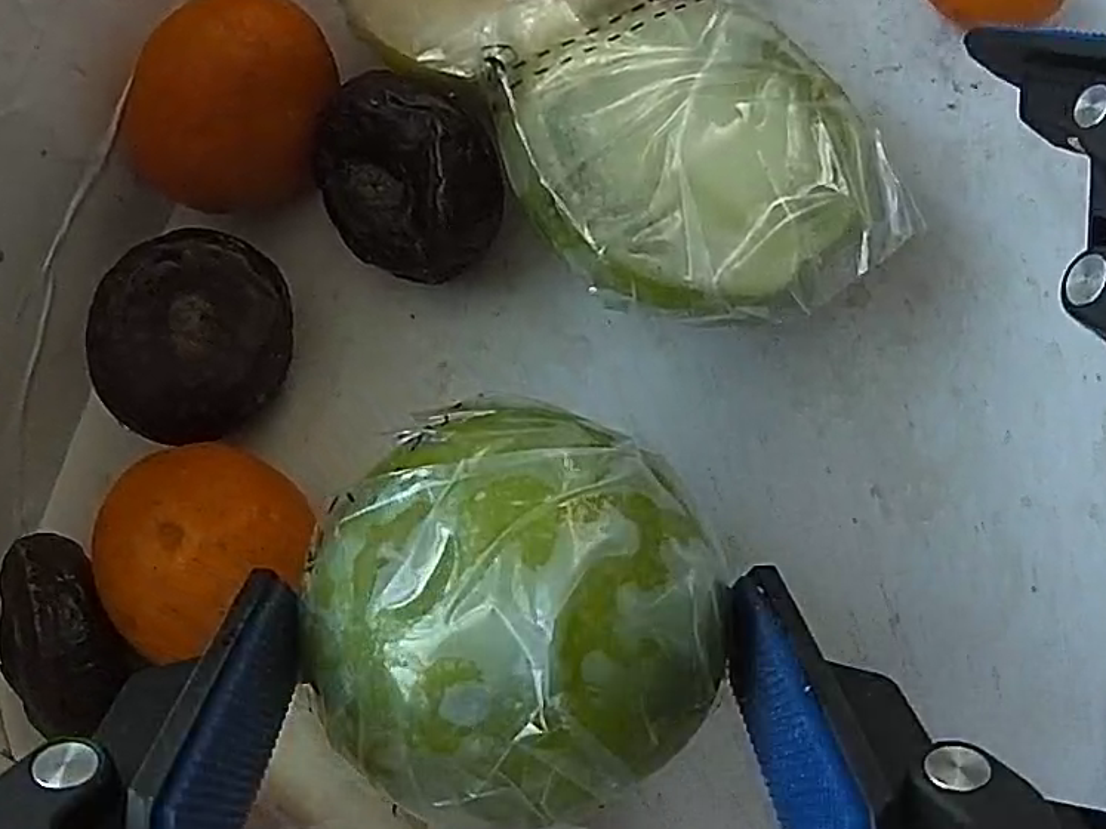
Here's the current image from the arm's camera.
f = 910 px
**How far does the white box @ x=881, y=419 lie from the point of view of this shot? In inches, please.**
6.3 inches.

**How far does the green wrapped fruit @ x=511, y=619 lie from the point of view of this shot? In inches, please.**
3.7 inches.

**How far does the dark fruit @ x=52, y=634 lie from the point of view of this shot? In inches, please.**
5.6 inches.

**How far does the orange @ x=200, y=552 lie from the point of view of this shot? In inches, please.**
5.4 inches.

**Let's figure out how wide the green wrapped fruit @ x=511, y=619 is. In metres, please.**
0.053 metres.

